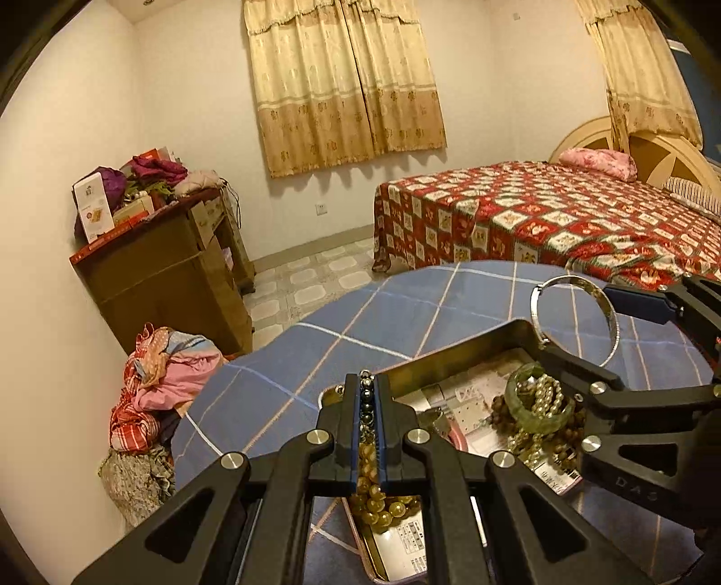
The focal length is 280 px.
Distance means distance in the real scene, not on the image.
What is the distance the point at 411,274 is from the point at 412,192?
760 millimetres

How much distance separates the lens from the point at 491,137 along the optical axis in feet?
7.148

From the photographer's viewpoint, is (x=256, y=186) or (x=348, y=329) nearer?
(x=348, y=329)

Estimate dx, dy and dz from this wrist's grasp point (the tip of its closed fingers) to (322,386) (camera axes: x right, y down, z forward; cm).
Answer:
(-4.0, 4.1, 13.5)

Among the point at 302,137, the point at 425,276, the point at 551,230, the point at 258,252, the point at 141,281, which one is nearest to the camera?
the point at 425,276

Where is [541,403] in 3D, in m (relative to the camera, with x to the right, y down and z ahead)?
(0.134, 0.070, 0.169)

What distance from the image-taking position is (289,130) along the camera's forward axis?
1.675 m

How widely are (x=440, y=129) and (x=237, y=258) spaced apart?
1988mm

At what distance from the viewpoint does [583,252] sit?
0.413 m

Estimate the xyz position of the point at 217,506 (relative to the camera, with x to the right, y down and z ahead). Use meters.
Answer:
(-0.032, 0.043, 0.043)

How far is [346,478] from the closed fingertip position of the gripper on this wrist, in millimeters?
68

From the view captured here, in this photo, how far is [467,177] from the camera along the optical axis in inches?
45.50

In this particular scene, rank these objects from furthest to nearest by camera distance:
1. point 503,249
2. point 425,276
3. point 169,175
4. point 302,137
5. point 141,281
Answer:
point 302,137, point 169,175, point 141,281, point 503,249, point 425,276

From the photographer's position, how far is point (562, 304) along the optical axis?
0.295m

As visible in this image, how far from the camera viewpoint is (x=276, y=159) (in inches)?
69.08

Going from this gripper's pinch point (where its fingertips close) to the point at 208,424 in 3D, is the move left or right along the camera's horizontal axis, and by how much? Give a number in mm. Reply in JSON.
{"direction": "left", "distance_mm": 160}

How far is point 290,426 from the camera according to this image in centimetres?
22.8

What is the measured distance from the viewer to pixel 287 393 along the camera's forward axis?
262 millimetres

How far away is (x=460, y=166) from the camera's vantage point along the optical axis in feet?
7.481

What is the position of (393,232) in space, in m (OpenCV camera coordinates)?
(0.156, -0.398, 1.385)

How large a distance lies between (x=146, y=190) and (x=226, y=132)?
0.985m

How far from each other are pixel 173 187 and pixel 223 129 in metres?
0.849

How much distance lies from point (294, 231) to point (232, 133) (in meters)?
0.969

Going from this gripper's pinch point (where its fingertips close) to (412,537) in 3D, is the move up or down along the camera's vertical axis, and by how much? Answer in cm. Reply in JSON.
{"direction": "down", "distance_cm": 11.7}

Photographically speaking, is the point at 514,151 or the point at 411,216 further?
the point at 514,151

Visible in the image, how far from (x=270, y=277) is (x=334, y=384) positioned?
194.5 cm

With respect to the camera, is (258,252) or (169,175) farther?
(258,252)
